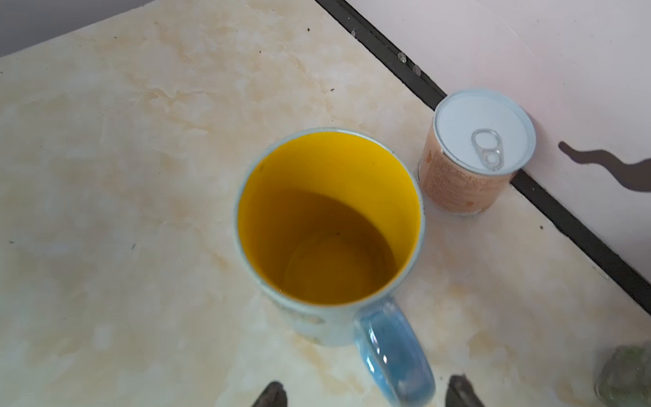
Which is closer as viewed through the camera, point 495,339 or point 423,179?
point 495,339

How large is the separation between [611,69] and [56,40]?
51.6cm

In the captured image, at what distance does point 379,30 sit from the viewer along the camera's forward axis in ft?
1.29

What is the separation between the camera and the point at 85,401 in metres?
0.22

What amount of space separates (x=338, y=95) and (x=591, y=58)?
212 mm

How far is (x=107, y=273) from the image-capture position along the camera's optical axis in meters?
0.26

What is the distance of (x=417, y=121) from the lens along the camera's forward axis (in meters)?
0.31

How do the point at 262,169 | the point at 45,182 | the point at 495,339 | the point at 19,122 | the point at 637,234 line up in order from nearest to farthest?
1. the point at 262,169
2. the point at 495,339
3. the point at 637,234
4. the point at 45,182
5. the point at 19,122

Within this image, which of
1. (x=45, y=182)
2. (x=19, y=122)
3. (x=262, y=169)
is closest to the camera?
(x=262, y=169)

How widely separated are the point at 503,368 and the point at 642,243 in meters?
0.16

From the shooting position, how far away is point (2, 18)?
0.40 m

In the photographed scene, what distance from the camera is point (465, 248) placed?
25.1 cm

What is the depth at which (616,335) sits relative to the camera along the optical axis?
21.4 cm

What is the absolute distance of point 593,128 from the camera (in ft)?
0.79

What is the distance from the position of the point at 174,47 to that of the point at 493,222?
0.36 m

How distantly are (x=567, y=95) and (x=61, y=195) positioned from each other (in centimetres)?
41.9

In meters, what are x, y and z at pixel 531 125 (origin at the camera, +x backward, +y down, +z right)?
(-0.225, -0.054, 0.152)

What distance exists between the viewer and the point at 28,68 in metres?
0.36

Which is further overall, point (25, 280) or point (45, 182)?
point (45, 182)

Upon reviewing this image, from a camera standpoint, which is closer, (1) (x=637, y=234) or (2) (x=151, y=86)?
(1) (x=637, y=234)

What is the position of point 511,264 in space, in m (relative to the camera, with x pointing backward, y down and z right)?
(-0.243, 0.045, 0.149)

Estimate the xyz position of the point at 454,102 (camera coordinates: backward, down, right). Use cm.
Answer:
(-24.1, -7.3, 9.9)

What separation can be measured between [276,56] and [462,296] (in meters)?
0.29
